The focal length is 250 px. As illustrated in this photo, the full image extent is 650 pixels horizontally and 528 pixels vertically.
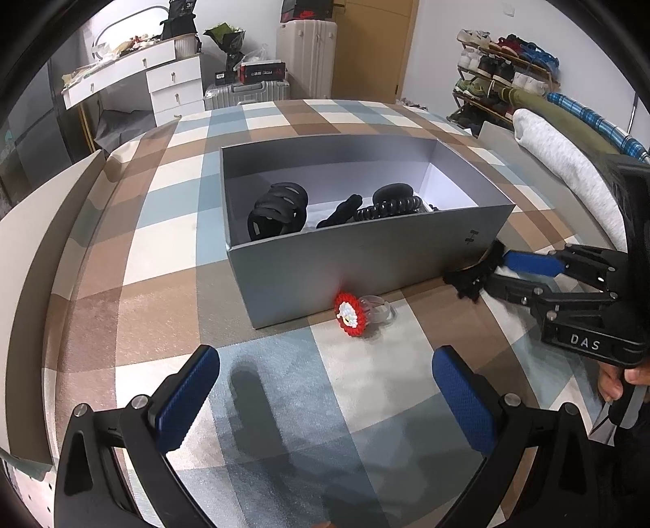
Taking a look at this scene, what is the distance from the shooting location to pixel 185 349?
0.122 m

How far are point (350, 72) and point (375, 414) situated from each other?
235.7 cm

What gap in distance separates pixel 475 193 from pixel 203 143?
1.084 ft

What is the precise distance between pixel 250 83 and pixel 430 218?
1413 millimetres

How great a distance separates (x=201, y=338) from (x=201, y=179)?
177 mm

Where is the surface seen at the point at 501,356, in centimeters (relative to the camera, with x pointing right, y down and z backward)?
(12.1, 5.4, -13.4)

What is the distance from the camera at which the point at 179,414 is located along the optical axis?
0.066m

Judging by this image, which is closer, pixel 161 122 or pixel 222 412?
pixel 222 412

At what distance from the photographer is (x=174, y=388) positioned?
0.071 metres

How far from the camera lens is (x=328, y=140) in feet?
0.519

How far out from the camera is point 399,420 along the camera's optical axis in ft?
0.362

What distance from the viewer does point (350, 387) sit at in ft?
0.394

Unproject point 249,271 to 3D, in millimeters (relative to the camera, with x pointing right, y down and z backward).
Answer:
(-30, -2, -97)

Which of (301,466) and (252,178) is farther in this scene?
(252,178)

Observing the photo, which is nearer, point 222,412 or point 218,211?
point 222,412

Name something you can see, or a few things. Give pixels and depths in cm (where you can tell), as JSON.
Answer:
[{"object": "grey open box", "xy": [345, 259], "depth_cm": 11.3}, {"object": "red flower ring", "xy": [349, 315]}, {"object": "black coil tie", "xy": [386, 208]}, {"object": "rolled grey towel", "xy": [569, 163]}]

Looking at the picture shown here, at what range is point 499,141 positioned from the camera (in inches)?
14.81

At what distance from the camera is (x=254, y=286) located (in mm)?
106
